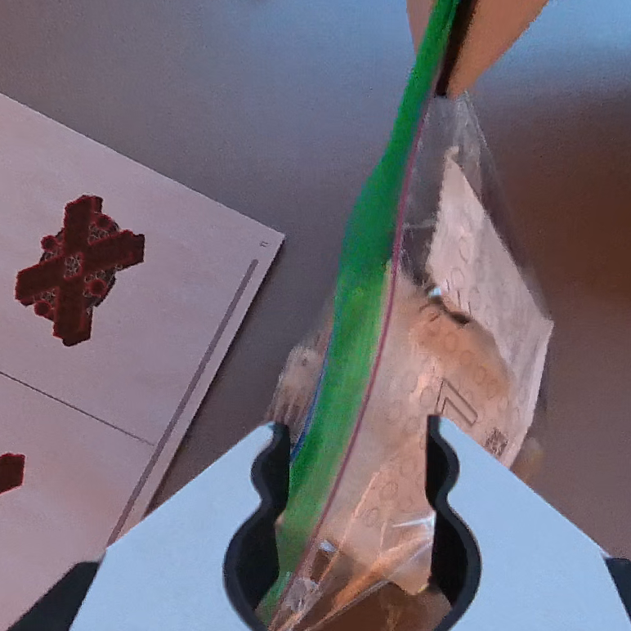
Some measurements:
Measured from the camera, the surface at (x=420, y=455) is 17.4 cm away.
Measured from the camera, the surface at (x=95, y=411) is 25.0 cm away.
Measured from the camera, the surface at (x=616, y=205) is 28.8 cm away.
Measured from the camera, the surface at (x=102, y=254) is 27.1 cm away.
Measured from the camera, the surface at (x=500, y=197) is 27.0 cm away.
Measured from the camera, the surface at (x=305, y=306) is 26.8 cm away.
